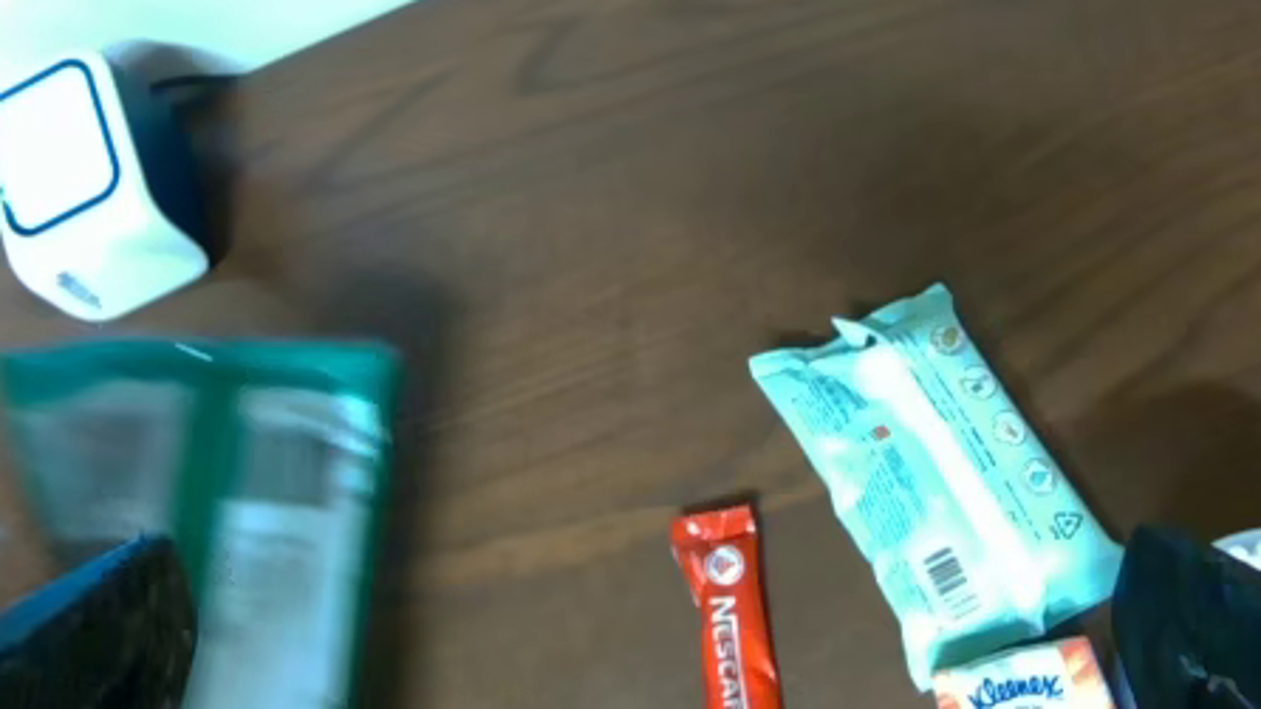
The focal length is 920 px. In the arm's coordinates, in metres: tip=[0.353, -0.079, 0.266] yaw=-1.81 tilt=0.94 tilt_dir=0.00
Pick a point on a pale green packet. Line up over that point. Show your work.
Pale green packet: at (993, 557)
Spot straight below the gripper: (879, 705)
Offset right in the picture ≈ 0.045 m
Offset up in the picture ≈ 0.046 m
Picture right, in the arm's axes = (cos(yaw), sin(yaw)) = (cos(-1.81), sin(-1.81)) = (-0.237, -0.972)
Picture up, in the arm's axes = (-sin(yaw), cos(yaw)) = (0.972, -0.237)
Move = offset right × picture right + offset up × picture up = 0.045 × (-0.237, -0.972) + 0.046 × (0.972, -0.237) = (0.034, -0.055) m
Target = tip + move = (0.353, -0.079) + (0.034, -0.055) = (0.387, -0.134) m
Distance to move = √(0.034² + (-0.055)²) = 0.065 m
Lined up to begin with (within 0.02 m)? 0.065 ≥ 0.02, so no
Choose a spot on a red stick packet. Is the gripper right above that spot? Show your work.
Red stick packet: at (711, 535)
Spot straight below the gripper: (879, 705)
Offset right in the picture ≈ -0.058 m
Offset up in the picture ≈ 0.062 m
Picture right, in the arm's axes = (cos(yaw), sin(yaw)) = (cos(-1.81), sin(-1.81)) = (-0.237, -0.972)
Picture up, in the arm's axes = (-sin(yaw), cos(yaw)) = (0.972, -0.237)
Move = offset right × picture right + offset up × picture up = -0.058 × (-0.237, -0.972) + 0.062 × (0.972, -0.237) = (0.074, 0.042) m
Target = tip + move = (0.353, -0.079) + (0.074, 0.042) = (0.427, -0.037) m
Distance to move = √(0.074² + 0.042²) = 0.085 m
Lined up (within 0.02 m)? 0.085 ≥ 0.02, so no
